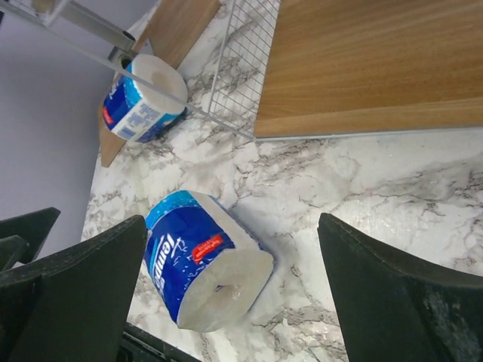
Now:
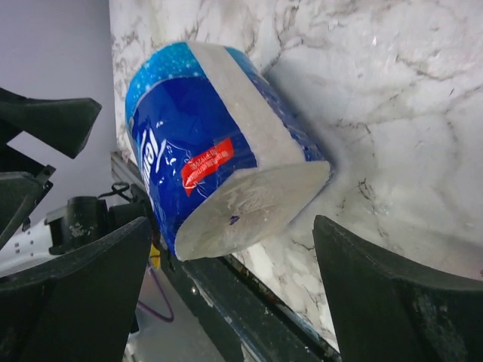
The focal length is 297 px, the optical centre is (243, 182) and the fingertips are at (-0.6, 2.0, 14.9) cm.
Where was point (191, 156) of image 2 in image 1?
[197, 243]
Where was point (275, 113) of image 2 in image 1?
[240, 226]
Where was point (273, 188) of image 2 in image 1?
[242, 266]
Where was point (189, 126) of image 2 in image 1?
[194, 229]
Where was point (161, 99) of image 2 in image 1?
[174, 218]
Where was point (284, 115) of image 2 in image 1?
[245, 228]
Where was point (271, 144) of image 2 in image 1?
[241, 238]
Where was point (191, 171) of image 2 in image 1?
[198, 251]
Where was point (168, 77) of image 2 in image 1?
[179, 206]
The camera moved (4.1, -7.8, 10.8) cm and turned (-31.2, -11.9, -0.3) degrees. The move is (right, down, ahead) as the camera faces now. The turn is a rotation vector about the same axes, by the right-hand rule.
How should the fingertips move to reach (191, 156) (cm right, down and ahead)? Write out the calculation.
Match in image 1: (197, 243)
Lens distortion: small
Corrected for the turn = (197, 243) rotated by (31.2, 11.9, 0.3) degrees = (260, 76)
Parallax in y = 76 - 156 = -80 px
Pixels from centre = 76 - 182 = -106 px
Depth = (focal length × move down - pixels from centre × move ahead) / parallax = (297 × (-7.8) - (-106) × 10.8) / (-80) = (-2316.6 - (-1144.8)) / (-80) = -1171.8 / (-80) = 14.6 cm
Right of the camera = (x - centre x) × depth / focal length = (191 - 243) × 14.6 / 297 = -2.6 cm
Down from the camera = (y - centre y) × depth / focal length = (156 - 182) × 14.6 / 297 = -1.3 cm
Offset = (right, down, depth) - fingertips = (-2.6, -1.3, 14.6) - (-0.6, 2.0, 14.9) = (-2.0, -3.3, -0.3) cm
Would the fingertips close on that exact spot? no
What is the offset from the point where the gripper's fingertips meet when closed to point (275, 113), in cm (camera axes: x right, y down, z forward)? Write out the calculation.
Match in image 1: (240, 226)
Lens distortion: small
Corrected for the turn = (240, 226) rotated by (31.2, 11.9, 0.3) degrees = (306, 56)
Parallax in y = 56 - 113 = -57 px
Pixels from centre = 56 - 182 = -126 px
Depth = (focal length × move down - pixels from centre × move ahead) / parallax = (297 × (-7.8) - (-126) × 10.8) / (-57) = (-2316.6 - (-1360.8)) / (-57) = -955.8 / (-57) = 16.8 cm
Right of the camera = (x - centre x) × depth / focal length = (275 - 243) × 16.8 / 297 = 1.8 cm
Down from the camera = (y - centre y) × depth / focal length = (113 - 182) × 16.8 / 297 = -3.9 cm
Offset = (right, down, depth) - fingertips = (1.8, -3.9, 16.8) - (-0.6, 2.0, 14.9) = (2.4, -5.9, 1.9) cm
Would the fingertips close on that exact spot? no
